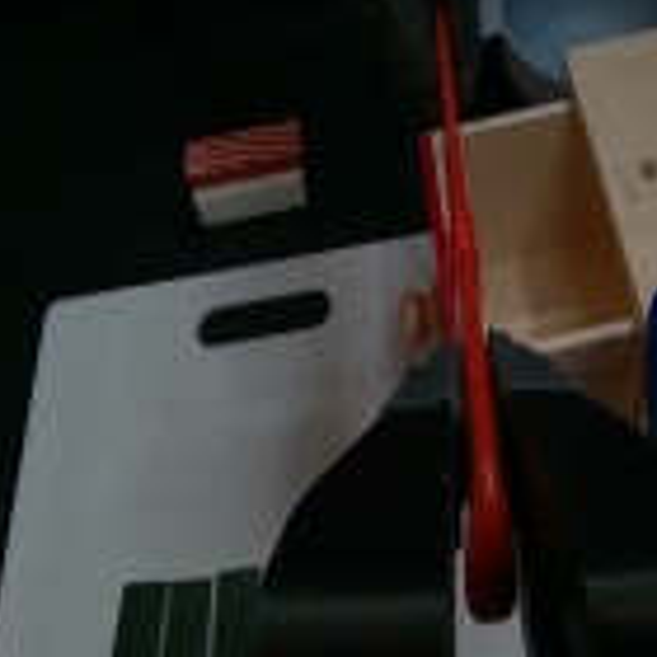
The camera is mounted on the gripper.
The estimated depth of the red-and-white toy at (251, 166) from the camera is 48.5 centimetres.
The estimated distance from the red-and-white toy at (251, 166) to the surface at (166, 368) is 11.0 centimetres.
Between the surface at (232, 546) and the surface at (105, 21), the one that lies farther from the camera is the surface at (105, 21).
